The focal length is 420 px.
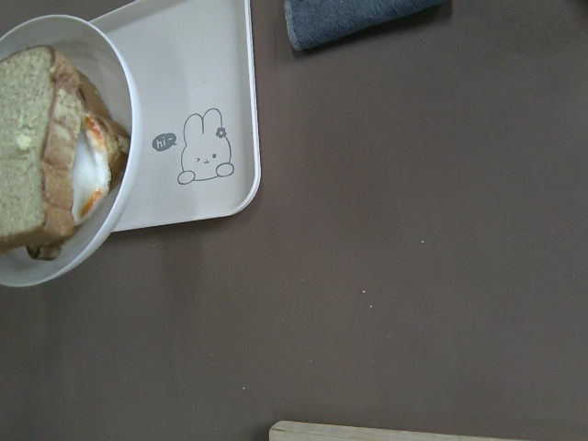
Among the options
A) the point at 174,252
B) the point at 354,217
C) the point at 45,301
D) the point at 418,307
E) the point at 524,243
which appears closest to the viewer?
the point at 524,243

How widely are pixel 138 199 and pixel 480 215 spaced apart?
29.9 centimetres

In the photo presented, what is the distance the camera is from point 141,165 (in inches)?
15.98

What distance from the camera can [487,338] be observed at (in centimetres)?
27.2

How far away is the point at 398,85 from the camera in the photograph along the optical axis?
31.0 centimetres

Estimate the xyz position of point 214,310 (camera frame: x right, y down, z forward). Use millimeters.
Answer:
(-68, 77, 360)

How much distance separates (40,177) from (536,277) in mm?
317

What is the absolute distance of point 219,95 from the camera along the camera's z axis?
0.374 meters

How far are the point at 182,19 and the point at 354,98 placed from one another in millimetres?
194

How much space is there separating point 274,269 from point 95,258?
0.202 meters

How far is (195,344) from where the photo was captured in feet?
1.200

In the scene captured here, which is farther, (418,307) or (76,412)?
(76,412)

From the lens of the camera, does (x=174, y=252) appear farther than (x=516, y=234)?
Yes

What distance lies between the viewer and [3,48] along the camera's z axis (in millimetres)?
320

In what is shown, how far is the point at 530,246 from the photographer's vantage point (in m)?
0.266

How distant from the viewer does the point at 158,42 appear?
16.12 inches

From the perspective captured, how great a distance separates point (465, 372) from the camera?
0.904 ft

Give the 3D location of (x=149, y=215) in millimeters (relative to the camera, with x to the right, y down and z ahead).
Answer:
(-136, -3, 397)

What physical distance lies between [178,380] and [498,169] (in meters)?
0.306

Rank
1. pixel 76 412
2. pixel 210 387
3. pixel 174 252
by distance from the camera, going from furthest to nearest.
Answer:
1. pixel 76 412
2. pixel 174 252
3. pixel 210 387

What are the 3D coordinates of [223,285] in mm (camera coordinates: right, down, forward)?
(-60, 56, 359)

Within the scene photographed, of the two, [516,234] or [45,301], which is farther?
[45,301]

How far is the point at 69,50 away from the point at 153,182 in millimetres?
128
